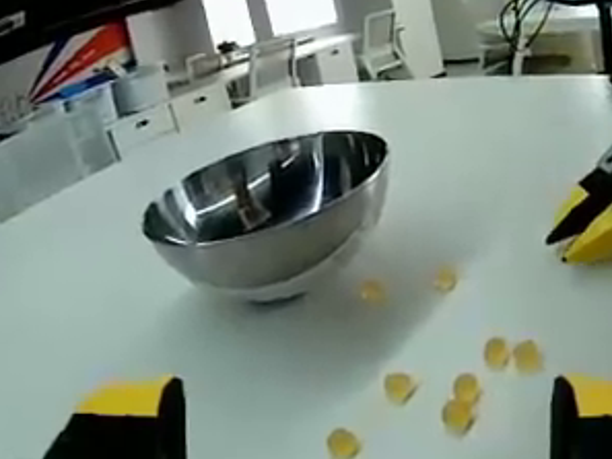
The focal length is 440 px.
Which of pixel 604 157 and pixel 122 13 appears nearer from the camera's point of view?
pixel 604 157

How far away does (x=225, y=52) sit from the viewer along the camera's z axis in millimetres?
5012

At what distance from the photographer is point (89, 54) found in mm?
6277

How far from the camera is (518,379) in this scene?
8.03 inches

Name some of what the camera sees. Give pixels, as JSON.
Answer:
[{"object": "desk", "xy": [7, 334]}]

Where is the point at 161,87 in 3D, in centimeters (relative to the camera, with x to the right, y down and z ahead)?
(-87.4, -80.7, 238.2)

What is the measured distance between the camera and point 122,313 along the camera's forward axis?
387mm

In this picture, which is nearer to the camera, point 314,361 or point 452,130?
point 314,361

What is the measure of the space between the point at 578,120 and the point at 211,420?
21.43 inches

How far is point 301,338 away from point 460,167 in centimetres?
28.3

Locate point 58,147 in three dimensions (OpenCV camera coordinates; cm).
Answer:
(-82.2, -23.8, 124.7)

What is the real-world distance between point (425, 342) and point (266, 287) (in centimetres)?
10.6

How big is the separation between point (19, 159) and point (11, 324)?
1001mm

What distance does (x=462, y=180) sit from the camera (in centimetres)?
43.3

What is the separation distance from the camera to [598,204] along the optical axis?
265mm

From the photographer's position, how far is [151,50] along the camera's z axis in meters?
6.374

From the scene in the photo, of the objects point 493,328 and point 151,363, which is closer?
point 493,328

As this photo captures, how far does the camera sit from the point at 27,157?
119.4cm
